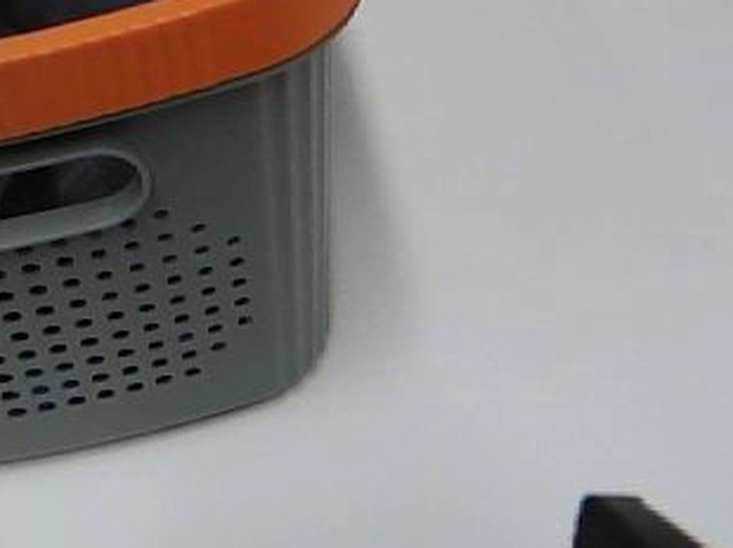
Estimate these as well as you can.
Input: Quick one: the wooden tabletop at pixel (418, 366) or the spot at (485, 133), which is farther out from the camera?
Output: not in this picture
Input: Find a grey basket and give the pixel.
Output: (17, 315)
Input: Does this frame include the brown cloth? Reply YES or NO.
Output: NO
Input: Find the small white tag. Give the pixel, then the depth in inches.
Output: no small white tag visible
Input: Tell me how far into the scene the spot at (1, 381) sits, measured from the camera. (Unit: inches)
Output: 14.7
